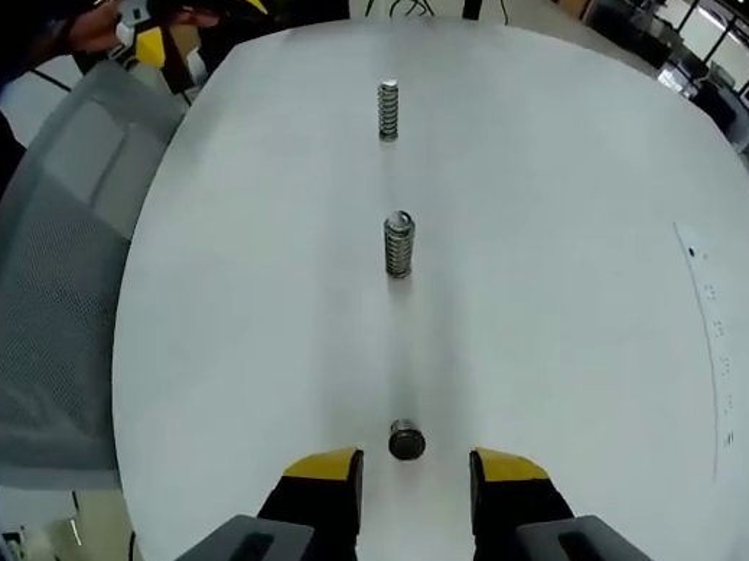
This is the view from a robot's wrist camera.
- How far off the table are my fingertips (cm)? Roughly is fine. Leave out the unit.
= 5
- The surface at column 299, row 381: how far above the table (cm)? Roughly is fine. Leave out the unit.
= 0
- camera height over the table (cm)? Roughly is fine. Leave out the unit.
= 19
